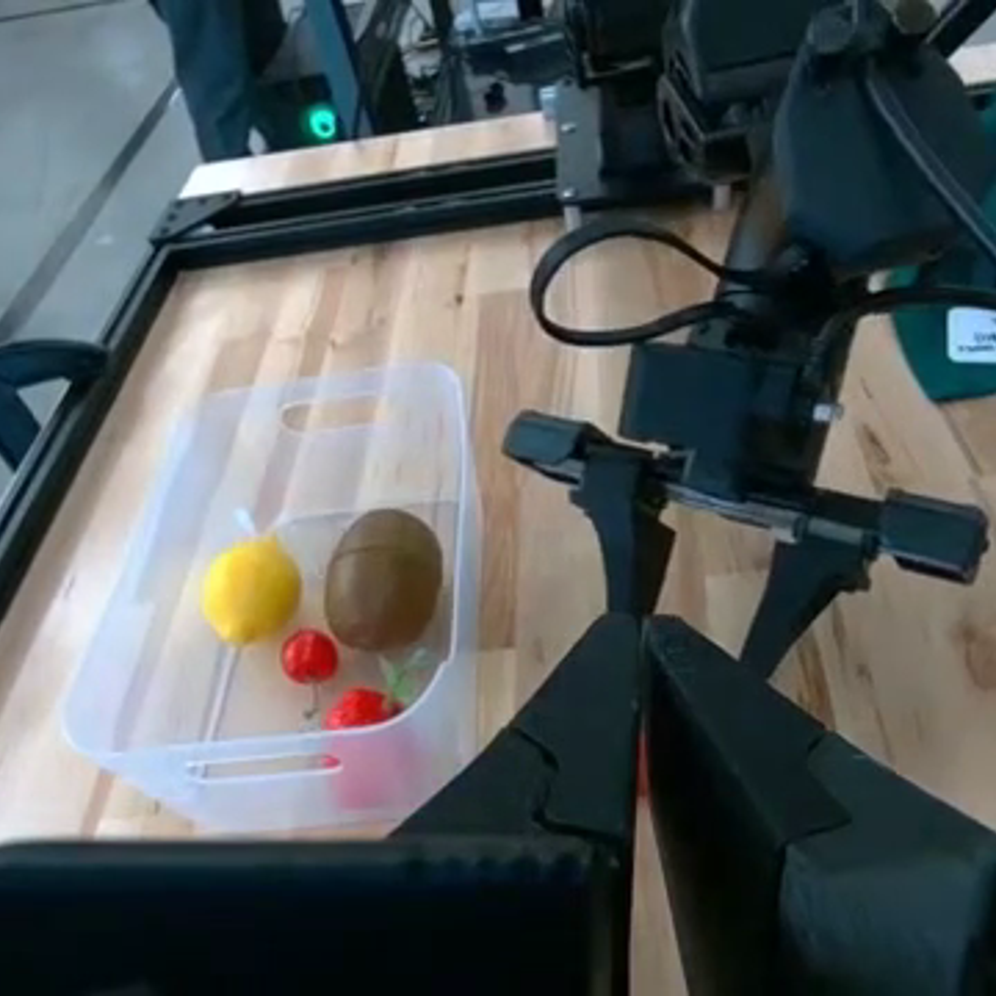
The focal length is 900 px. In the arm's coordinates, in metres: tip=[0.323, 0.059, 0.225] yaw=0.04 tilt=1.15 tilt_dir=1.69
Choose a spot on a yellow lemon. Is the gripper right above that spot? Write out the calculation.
Yellow lemon: at (250, 587)
Spot straight below the gripper: below the image
Error right in the image ≈ -0.200 m
Error up in the image ≈ 0.209 m
Image right, in the arm's axes = (cos(yaw), sin(yaw)) = (cos(0.04), sin(0.04)) = (0.999, 0.040)
Image up, in the arm's axes = (-sin(yaw), cos(yaw)) = (-0.040, 0.999)
Move = error right * image right + error up * image up = -0.200 * (0.999, 0.040) + 0.209 * (-0.040, 0.999) = (-0.208, 0.201) m
Goal = tip + move = (0.323, 0.059) + (-0.208, 0.201) = (0.115, 0.260) m
Length of the move = sqrt((-0.208)^2 + 0.201^2) = 0.289 m
Lined up (within 0.02 m)? 0.289 >= 0.02, so no
